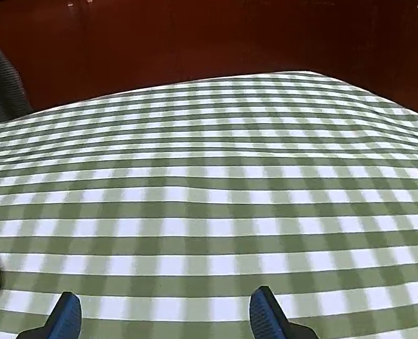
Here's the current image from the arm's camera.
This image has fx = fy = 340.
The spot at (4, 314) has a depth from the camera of 14.4 centimeters.
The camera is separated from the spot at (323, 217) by 20.5 centimeters.
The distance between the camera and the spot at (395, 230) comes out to 19.3 centimeters.
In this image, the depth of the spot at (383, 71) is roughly 158.9 centimeters.
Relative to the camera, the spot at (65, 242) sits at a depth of 18.7 centimeters.
